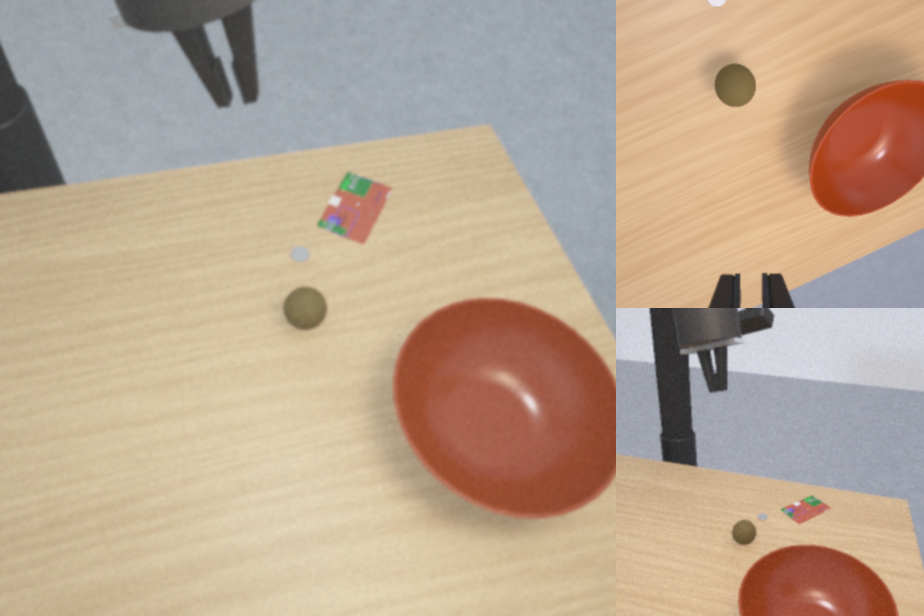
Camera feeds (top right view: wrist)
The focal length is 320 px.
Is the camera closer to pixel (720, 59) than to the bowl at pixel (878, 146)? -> Yes
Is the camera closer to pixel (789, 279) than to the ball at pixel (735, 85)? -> No
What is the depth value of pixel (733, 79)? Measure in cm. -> That's 29.3 cm.
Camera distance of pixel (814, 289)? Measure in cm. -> About 217.9 cm.
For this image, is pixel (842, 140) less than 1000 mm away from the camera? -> Yes
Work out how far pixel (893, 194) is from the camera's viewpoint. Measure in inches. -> Approximately 17.1 in.
